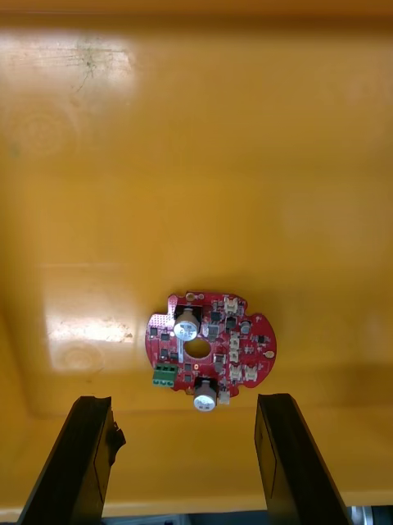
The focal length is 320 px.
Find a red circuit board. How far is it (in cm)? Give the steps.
Location: (255, 354)
Opposite edges: (146, 338), (276, 348)
Size in pixels = sqrt((276 - 146)^2 + (348 - 338)^2) = 130 px
Physical size: about 9.1 cm
Distance = focal length * physical size / size in pixels = 320 * 9.1 / 130 = 22.4 cm
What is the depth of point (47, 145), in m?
0.174
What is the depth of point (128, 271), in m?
0.207
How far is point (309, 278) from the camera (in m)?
0.214
